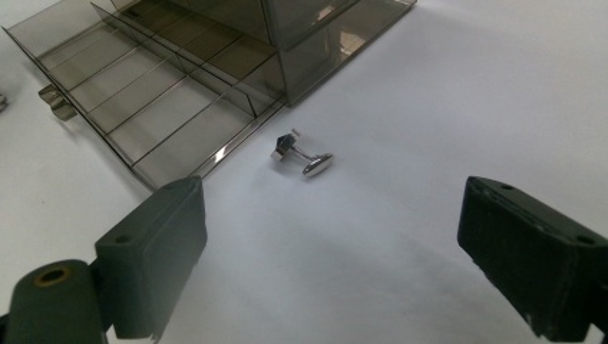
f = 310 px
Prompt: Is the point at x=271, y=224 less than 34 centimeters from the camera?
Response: Yes.

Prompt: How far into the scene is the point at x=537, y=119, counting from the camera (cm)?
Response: Around 14.8 centimeters.

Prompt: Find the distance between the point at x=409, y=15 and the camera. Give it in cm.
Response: Around 21.5 centimeters.

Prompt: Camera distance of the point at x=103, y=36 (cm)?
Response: Around 26.4 centimeters.

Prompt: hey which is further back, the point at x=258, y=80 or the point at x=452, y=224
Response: The point at x=258, y=80.

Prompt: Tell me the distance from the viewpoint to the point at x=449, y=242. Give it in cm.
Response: Around 12.0 centimeters.

